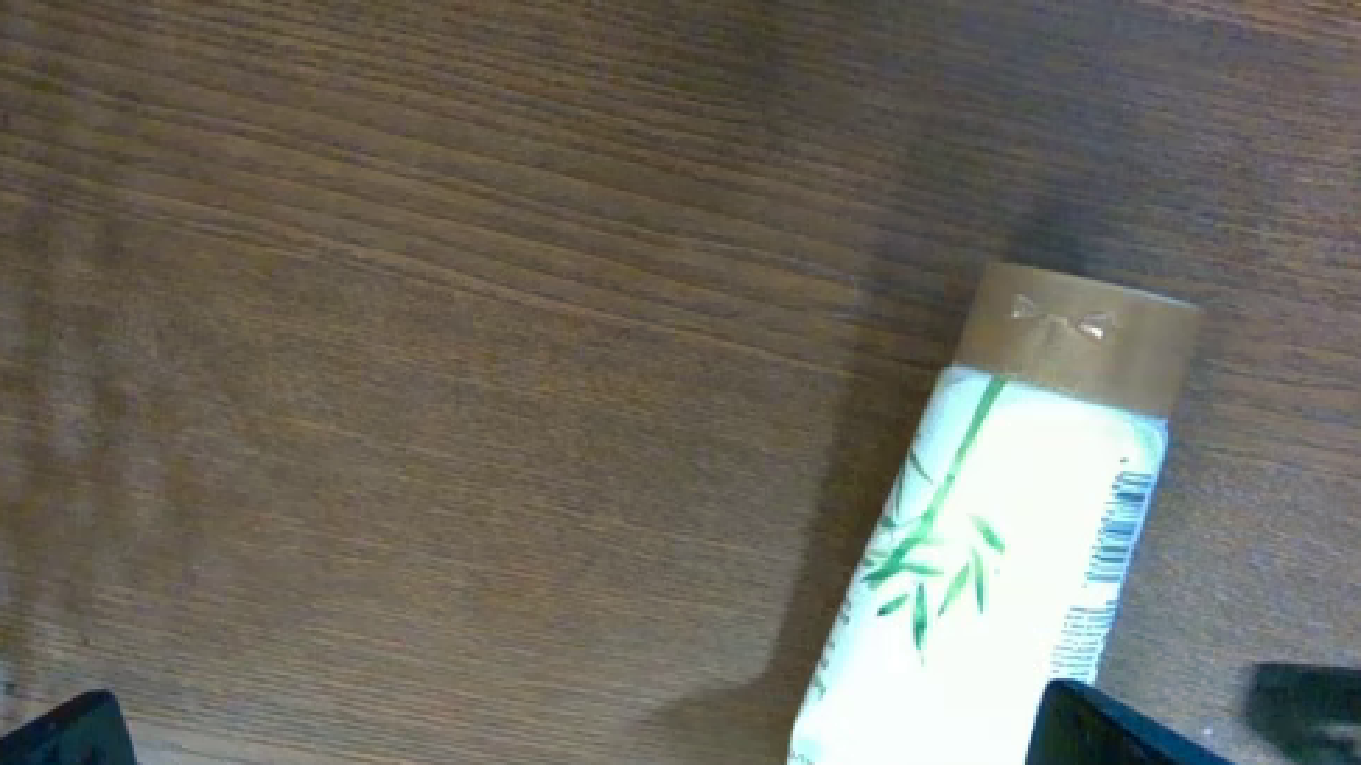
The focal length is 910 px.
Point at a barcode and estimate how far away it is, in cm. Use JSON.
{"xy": [1118, 531], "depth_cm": 20.1}
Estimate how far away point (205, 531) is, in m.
0.260
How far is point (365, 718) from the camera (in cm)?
26.8
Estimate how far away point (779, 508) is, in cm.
25.3
